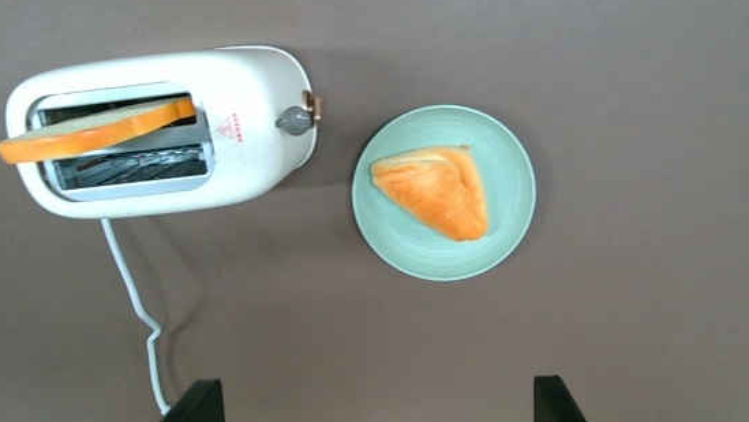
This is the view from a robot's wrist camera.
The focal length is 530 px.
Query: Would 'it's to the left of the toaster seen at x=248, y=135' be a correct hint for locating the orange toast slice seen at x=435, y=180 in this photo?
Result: no
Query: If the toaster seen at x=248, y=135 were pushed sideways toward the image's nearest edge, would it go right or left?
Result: left
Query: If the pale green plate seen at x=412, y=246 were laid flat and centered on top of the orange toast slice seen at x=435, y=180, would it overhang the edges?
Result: yes
